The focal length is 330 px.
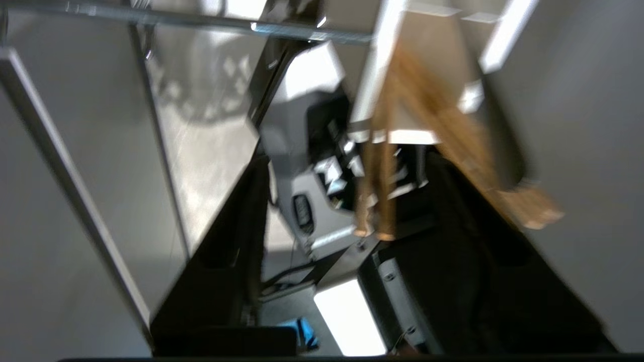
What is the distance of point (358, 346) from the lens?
0.390 m

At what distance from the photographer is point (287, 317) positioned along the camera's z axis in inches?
15.19

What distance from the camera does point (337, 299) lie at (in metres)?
0.359

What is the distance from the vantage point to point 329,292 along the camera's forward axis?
0.356 m

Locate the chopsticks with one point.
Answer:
(387, 192)

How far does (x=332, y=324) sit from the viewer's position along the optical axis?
37.6 centimetres
